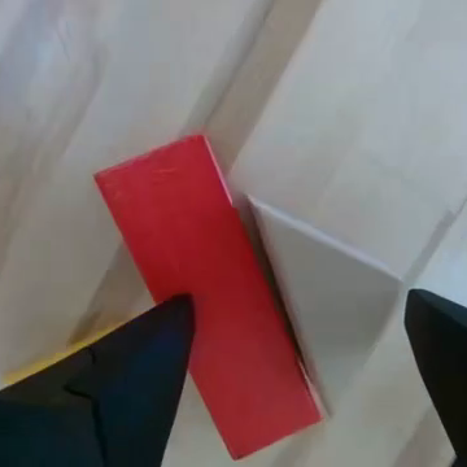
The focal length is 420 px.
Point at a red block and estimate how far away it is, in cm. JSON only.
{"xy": [165, 190], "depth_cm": 9.9}
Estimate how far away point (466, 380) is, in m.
0.08
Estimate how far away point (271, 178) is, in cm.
12.0
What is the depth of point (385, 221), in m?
0.13
